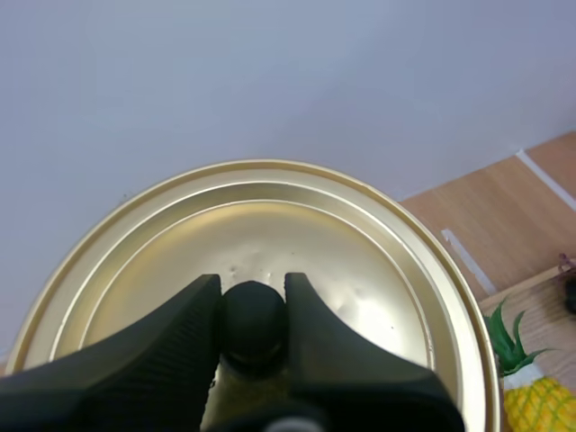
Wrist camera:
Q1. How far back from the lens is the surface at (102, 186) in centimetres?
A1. 23.7

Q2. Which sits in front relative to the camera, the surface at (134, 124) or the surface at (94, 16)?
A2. surface at (94, 16)

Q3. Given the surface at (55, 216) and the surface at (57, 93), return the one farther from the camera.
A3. surface at (55, 216)

